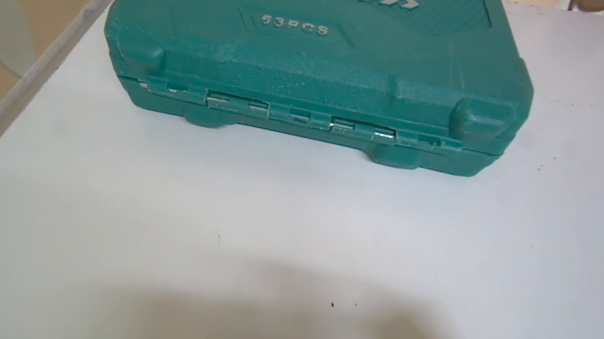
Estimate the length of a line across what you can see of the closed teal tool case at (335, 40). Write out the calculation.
Physical size ≈ 23.7 cm
Edge pixels: (114, 1), (528, 75)
Size in the image = sqrt((528 - 114)^2 + (75 - 1)^2) = 421 px
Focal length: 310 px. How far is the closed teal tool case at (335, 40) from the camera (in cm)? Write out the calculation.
Depth = focal length * physical size / size in the image = 310 * 23.7 / 421 = 17.5 cm
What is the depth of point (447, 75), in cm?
16.4
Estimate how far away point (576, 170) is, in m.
0.208
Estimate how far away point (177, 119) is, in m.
0.213
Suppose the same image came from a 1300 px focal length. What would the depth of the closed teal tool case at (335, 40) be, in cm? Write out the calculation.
Depth = focal length * physical size / size in the image = 1300 * 23.7 / 421 = 73.2 cm
